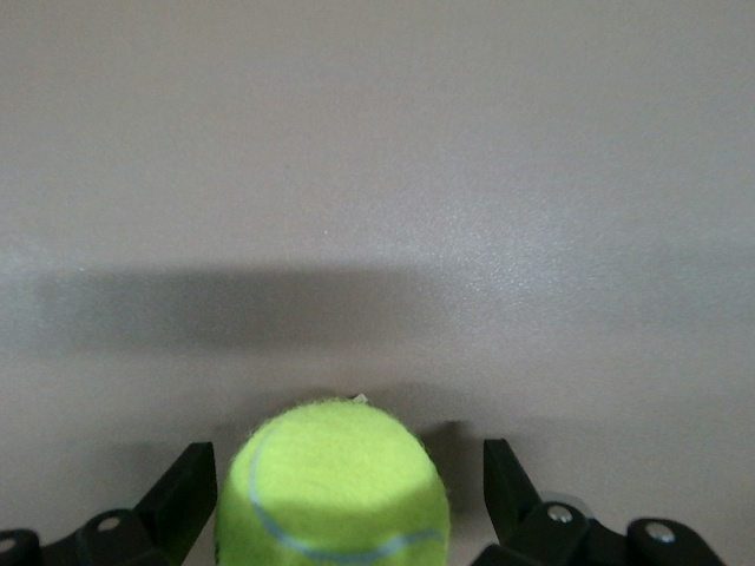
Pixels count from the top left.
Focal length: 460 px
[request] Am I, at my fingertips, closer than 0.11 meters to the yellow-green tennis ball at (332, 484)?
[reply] Yes.
